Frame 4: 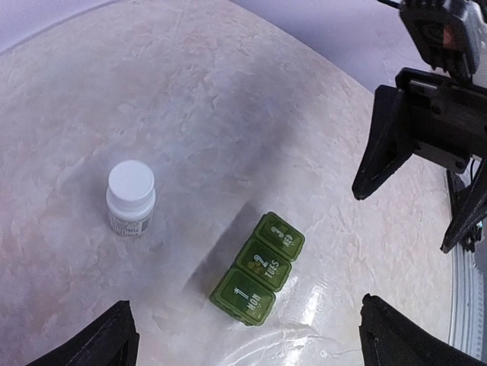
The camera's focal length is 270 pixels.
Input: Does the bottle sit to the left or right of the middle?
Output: left
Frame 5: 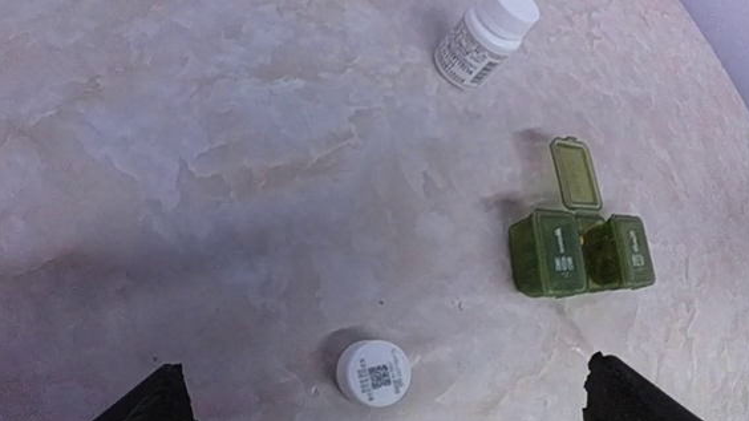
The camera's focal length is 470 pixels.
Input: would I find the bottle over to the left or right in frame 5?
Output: right
